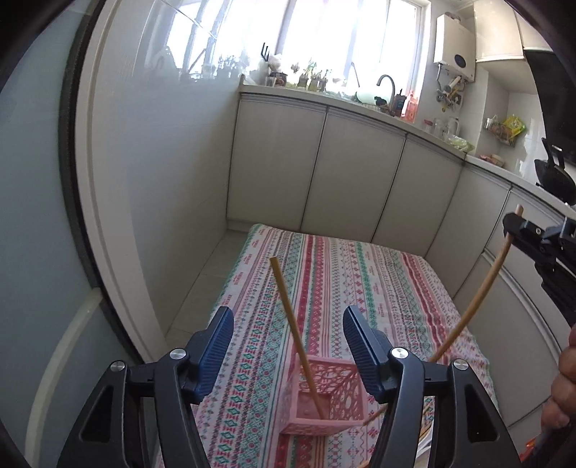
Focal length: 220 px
Tell me the distance from the viewpoint to the spot at pixel <276, 271>. [m] Answer in JSON. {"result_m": 0.199}
distance camera the striped tablecloth located at <324, 273>
[m] Answer in JSON. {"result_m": 0.518}
i need the depth for the spot at pixel <270, 434>
[m] Answer in JSON. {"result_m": 0.208}
Estimate how far from the lens the pink lattice basket located at <338, 392> is. [m] Answer in JSON. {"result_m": 0.238}
